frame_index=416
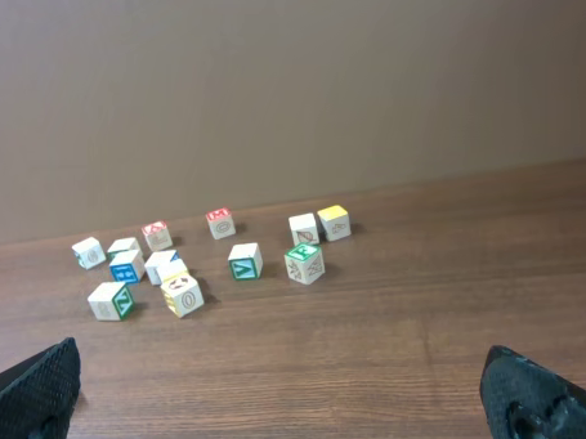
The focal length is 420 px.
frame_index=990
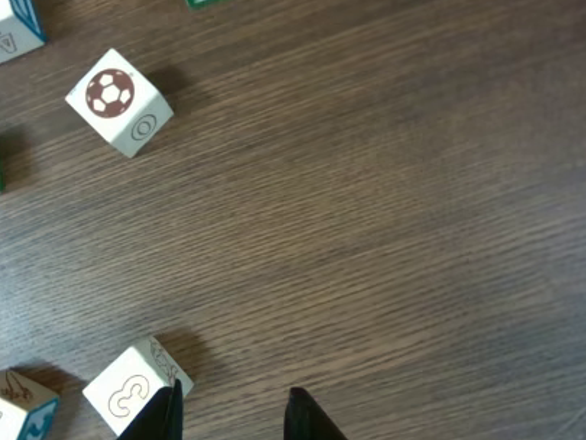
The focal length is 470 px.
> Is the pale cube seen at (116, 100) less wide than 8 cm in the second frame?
yes
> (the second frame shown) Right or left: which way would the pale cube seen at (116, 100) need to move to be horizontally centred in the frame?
right
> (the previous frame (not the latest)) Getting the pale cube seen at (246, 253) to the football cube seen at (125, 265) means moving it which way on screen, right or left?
left
